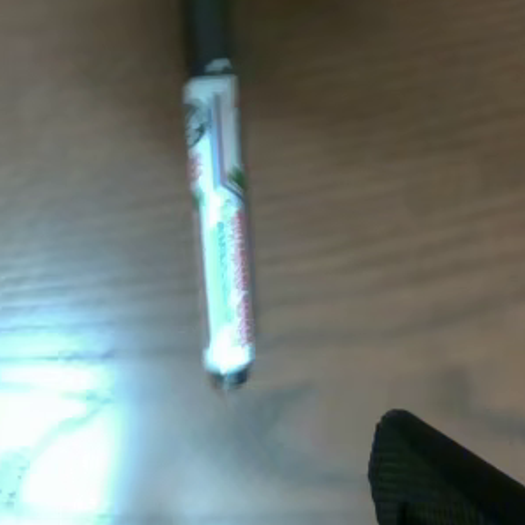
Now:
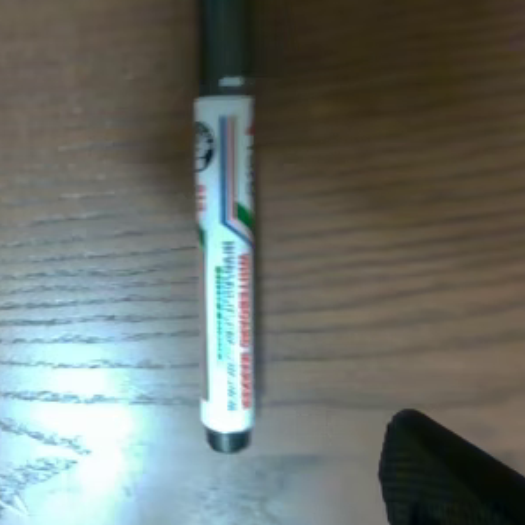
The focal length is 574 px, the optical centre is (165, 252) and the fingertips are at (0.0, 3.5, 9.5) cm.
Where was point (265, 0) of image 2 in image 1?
out of view
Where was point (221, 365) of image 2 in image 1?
[220, 313]
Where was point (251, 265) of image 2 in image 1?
[245, 219]
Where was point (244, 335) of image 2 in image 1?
[242, 281]
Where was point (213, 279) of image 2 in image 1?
[211, 236]
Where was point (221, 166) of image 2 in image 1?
[213, 138]
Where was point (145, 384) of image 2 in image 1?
[151, 337]
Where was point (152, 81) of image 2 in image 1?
[143, 68]
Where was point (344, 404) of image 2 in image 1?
[331, 336]
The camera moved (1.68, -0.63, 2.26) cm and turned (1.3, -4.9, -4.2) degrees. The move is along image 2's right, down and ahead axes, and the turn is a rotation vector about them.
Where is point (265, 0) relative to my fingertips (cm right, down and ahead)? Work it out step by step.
Match in image 1: out of view, so can't triangulate
Depth by eye: about 15.3 cm
Right of the camera = (x - centre x) * depth / focal length = (265 - 165) * 15.3 / 574 = 2.7 cm
Down from the camera = (y - centre y) * depth / focal length = (0 - 252) * 15.3 / 574 = -6.7 cm
Offset = (right, down, depth) - fingertips = (2.7, -6.7, 15.3) - (0.0, 3.5, 9.5) = (2.7, -10.2, 5.8) cm
Between the fingers? no
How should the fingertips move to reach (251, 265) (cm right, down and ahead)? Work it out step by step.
Match in image 1: (245, 219)
Lens distortion: small
Corrected for the turn = (245, 219) rotated by (-1.3, 4.9, 4.2) degrees = (297, 239)
Parallax in x = 297 - 251 = 46 px
Pixels from centre = 297 - 165 = 132 px
Depth = (focal length * move right - pixels from centre * move ahead) / parallax = (574 * 1.68 - 132 * 2.26) / 46 = (964.32 - 298.32) / 46 = 666 / 46 = 14.5 cm
Right of the camera = (x - centre x) * depth / focal length = (251 - 165) * 14.5 / 574 = 2.2 cm
Down from the camera = (y - centre y) * depth / focal length = (265 - 252) * 14.5 / 574 = 0.3 cm
Offset = (right, down, depth) - fingertips = (2.2, 0.3, 14.5) - (0.0, 3.5, 9.5) = (2.2, -3.2, 5.0) cm
Between the fingers? no
